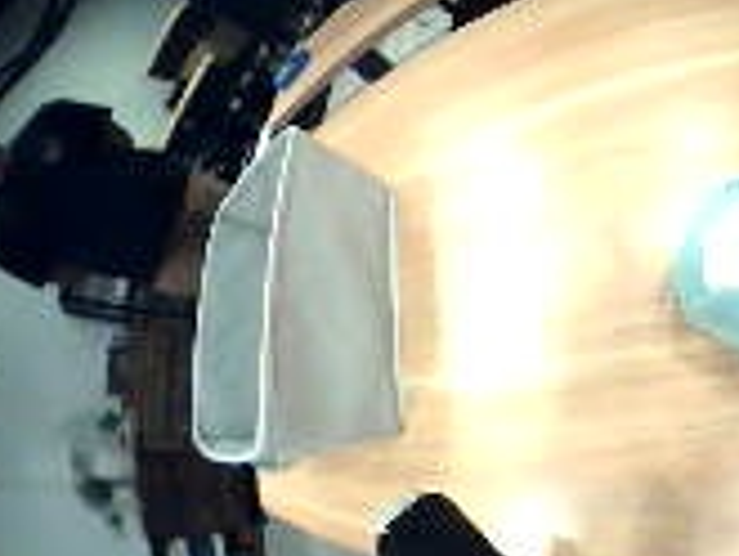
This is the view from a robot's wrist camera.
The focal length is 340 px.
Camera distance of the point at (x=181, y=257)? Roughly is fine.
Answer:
105 centimetres
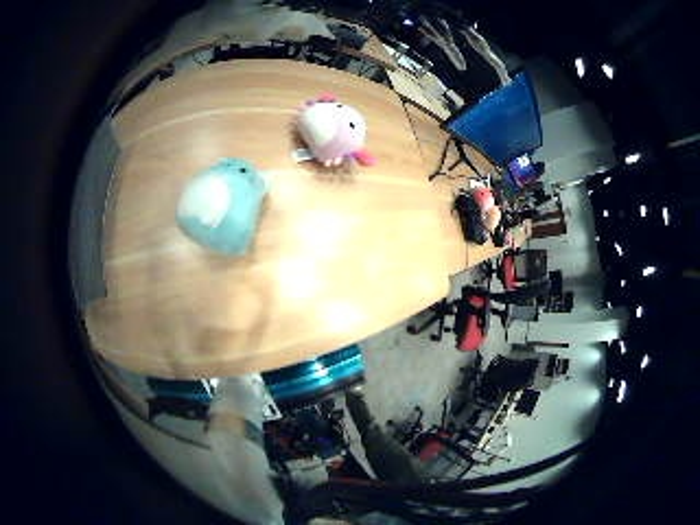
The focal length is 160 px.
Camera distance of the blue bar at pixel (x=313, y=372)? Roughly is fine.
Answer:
28 centimetres
